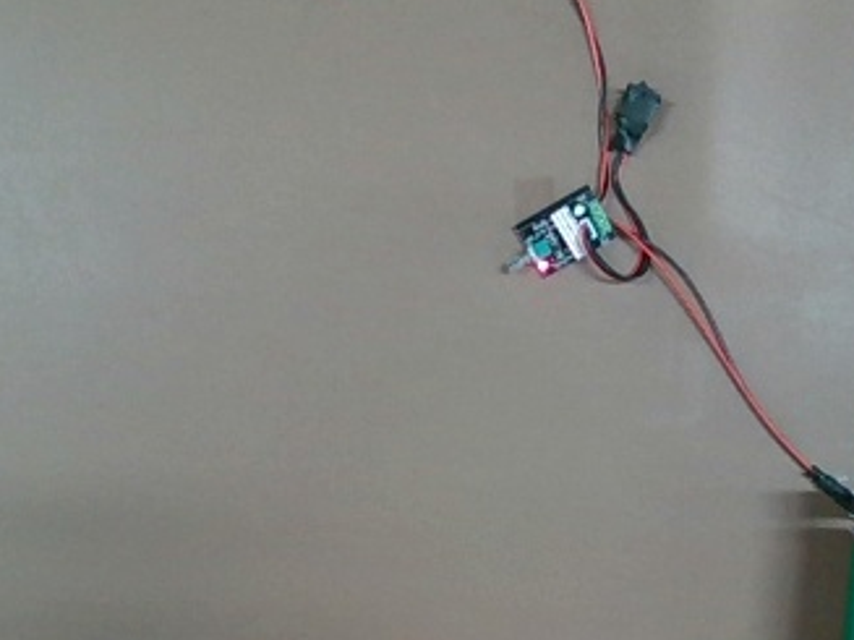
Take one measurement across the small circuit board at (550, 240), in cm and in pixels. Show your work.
True size ~ 6.5 cm
Opposite edges: (508, 265), (605, 209)
Apparent size = sqrt((605 - 508)**2 + (265 - 209)**2) = 112 px
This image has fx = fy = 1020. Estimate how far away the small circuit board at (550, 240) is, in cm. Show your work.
Depth = focal length * true size / apparent size = 1020 * 6.5 / 112 = 59.2 cm
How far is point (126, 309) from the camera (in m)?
0.601
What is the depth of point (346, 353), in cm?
60.3
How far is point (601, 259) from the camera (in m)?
0.596
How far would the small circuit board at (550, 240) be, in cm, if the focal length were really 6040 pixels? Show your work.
Depth = focal length * true size / apparent size = 6040 * 6.5 / 112 = 350.5 cm
